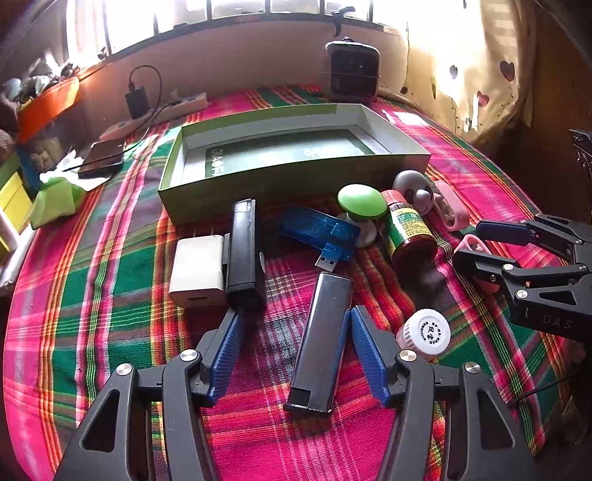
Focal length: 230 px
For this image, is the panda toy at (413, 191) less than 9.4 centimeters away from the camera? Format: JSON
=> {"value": false}
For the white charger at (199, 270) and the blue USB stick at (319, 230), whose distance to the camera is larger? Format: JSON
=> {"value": "blue USB stick"}
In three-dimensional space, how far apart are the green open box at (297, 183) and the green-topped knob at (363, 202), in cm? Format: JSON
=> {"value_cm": 5.6}
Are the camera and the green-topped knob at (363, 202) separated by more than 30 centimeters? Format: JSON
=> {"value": false}
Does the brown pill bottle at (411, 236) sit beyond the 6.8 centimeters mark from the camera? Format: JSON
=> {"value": true}
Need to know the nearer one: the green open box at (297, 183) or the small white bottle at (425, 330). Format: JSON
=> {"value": "small white bottle"}
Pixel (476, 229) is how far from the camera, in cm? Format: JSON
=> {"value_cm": 16.6}
